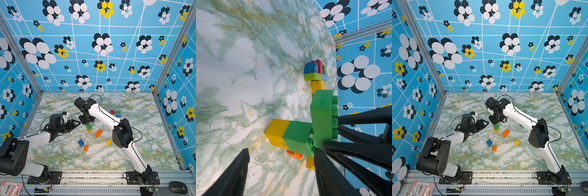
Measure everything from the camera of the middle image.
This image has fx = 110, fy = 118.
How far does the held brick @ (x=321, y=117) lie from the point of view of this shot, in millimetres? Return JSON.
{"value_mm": 112}

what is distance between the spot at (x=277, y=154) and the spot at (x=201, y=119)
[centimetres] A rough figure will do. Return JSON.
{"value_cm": 15}

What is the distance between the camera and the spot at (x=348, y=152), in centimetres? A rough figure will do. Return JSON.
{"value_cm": 11}

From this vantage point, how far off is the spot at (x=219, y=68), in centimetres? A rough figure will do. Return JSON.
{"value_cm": 12}

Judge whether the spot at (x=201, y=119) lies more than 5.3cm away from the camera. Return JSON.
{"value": true}

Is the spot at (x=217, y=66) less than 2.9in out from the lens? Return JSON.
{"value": false}

